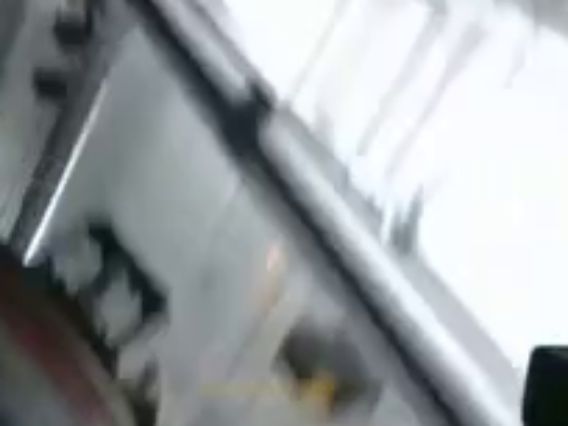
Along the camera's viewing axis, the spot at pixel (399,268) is 171 cm out.
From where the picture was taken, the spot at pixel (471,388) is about 151 cm away.
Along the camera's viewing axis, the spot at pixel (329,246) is 181 cm out.
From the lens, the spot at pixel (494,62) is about 279 cm away.
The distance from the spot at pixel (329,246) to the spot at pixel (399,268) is 16 cm.
